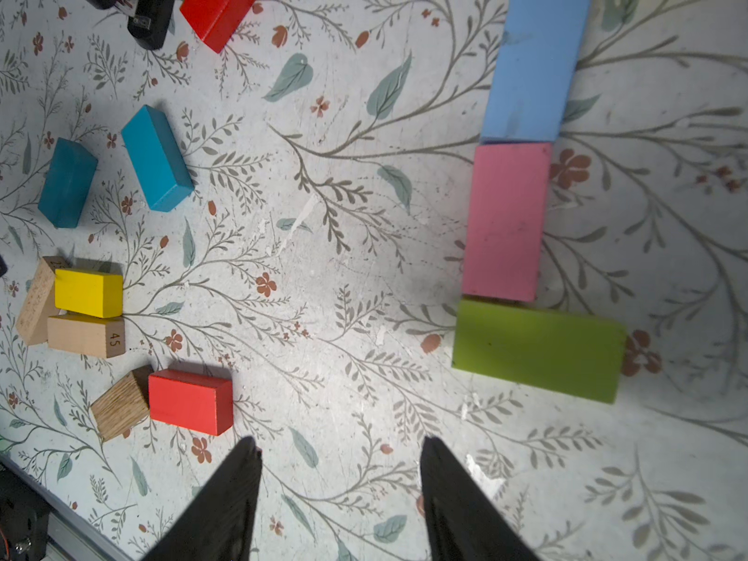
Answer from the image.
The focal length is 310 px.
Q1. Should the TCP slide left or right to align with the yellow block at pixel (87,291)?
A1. Relative to the gripper, the yellow block at pixel (87,291) is on the left.

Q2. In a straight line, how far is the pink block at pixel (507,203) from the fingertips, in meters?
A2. The pink block at pixel (507,203) sits 0.110 meters from the gripper's fingertips.

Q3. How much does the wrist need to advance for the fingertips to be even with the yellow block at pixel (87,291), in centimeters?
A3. The gripper's remaining advance to be level with the yellow block at pixel (87,291) is 14.3 centimeters.

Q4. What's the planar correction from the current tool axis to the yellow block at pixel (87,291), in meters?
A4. To center the yellow block at pixel (87,291) on the tool axis, the gripper moves 0.195 meters to the left and 0.028 meters down.

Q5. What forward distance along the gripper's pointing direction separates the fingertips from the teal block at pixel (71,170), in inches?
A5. In the pointing direction, the distance still to close between the jaws and the teal block at pixel (71,170) is 7.3 inches.

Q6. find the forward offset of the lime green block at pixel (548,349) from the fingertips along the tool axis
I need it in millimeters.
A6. To be level with the lime green block at pixel (548,349), the gripper must still advance 40 millimeters.

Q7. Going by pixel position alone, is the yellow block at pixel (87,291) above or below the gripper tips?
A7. The yellow block at pixel (87,291) appears above the gripper tips in the image.

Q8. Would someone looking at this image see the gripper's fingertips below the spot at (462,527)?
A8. No.

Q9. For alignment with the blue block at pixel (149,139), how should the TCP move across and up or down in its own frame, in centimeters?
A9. In the tool frame, pointing the fingers straight at the blue block at pixel (149,139) calls for a shift of 13.0 centimeters to the left and 7.0 centimeters up.

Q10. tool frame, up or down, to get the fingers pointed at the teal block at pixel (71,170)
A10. In the end effector's frame, the vertical direction toward the teal block at pixel (71,170) is up.

